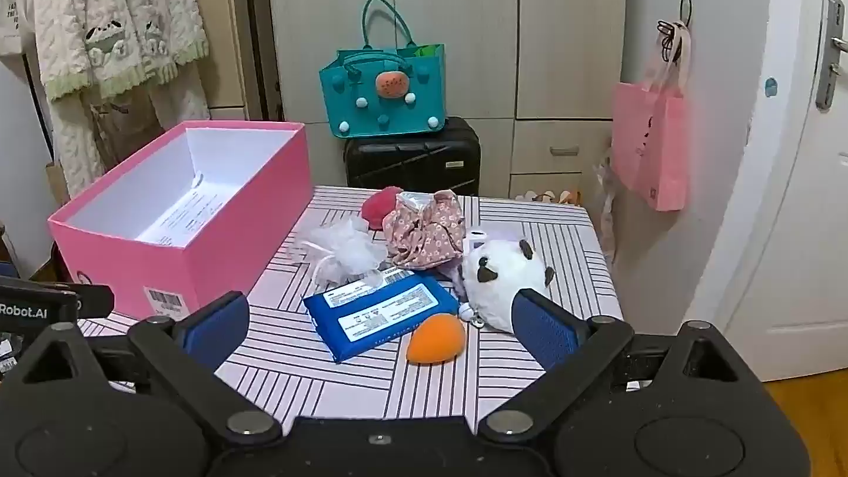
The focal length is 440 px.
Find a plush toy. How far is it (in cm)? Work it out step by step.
Position in the image: (498, 271)
Edges: (473, 309), (534, 252)
Size in pixels = sqrt((534 - 473)**2 + (309 - 252)**2) = 83 px
Real size ~ 7.3 cm
Depth = focal length * real size / size in pixels = 440 * 7.3 / 83 = 38.7 cm
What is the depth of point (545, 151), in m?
1.319
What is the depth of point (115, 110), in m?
1.372
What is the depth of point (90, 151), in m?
0.978
